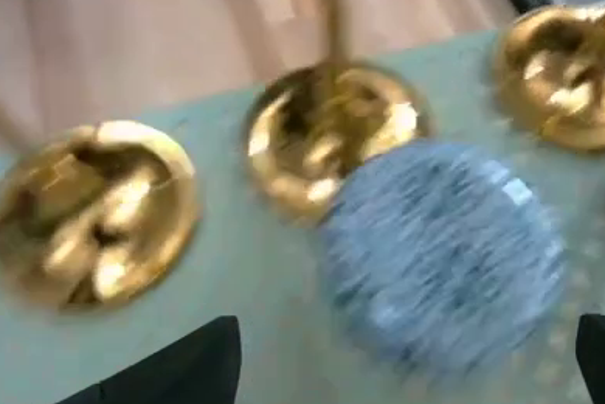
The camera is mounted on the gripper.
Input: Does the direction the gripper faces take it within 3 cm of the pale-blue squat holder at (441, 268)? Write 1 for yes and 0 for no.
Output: 1
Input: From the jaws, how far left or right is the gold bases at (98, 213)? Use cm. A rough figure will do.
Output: That's 10 cm left.
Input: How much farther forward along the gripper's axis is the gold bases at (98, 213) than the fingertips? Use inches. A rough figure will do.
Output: 2 in forward.
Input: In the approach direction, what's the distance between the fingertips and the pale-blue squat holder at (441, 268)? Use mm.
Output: Estimated 18 mm.
